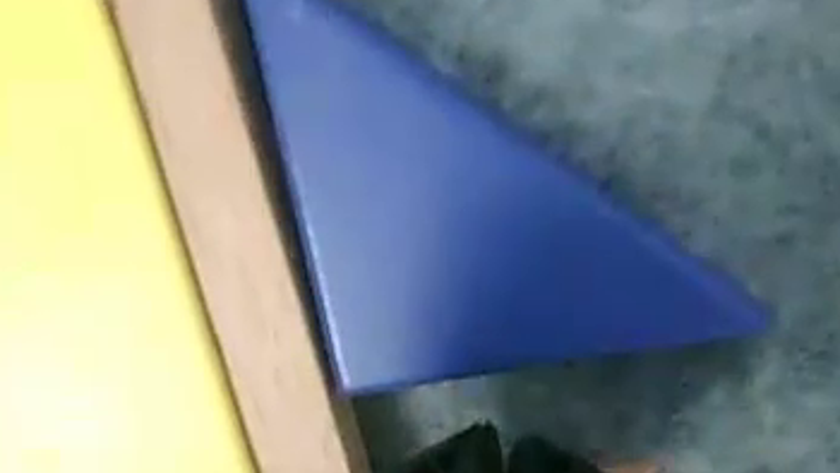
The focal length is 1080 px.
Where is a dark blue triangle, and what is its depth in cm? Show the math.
Pixel: (466, 253)
Edge pixels: (334, 366), (507, 124)
Apparent size = √((507 - 334)² + (366 - 124)²) = 297 px
Real size ≈ 3.3 cm
Depth = focal length · real size / apparent size = 1080 · 3.3 / 297 = 12.0 cm
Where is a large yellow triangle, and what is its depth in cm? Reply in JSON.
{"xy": [8, 356], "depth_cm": 11.6}
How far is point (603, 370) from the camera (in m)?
0.126
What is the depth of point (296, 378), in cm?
11.9
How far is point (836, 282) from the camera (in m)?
0.124
